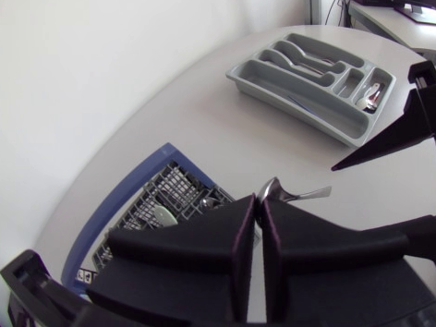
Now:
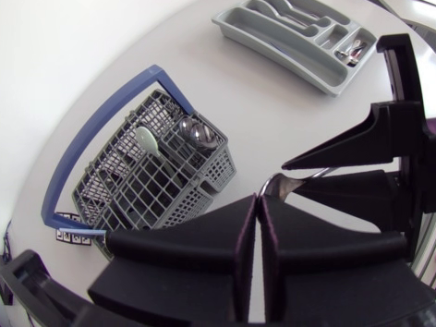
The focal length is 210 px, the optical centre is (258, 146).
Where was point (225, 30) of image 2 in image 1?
[240, 85]
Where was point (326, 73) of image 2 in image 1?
[347, 124]
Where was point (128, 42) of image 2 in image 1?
[144, 98]
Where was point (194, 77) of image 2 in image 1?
[212, 137]
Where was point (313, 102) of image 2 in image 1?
[336, 156]
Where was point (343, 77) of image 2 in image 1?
[364, 126]
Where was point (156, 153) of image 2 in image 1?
hidden
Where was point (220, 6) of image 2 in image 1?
[233, 59]
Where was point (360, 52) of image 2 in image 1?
[378, 94]
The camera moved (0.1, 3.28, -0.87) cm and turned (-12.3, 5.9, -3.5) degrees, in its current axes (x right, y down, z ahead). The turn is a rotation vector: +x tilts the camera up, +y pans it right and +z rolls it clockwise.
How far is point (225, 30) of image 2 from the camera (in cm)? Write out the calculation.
In image 1: (240, 85)
Lens distortion: too large to triangulate
Estimated depth ≈ 45.3 cm
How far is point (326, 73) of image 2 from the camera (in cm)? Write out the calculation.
In image 1: (347, 124)
Lens distortion: too large to triangulate
Estimated depth ≈ 42.7 cm
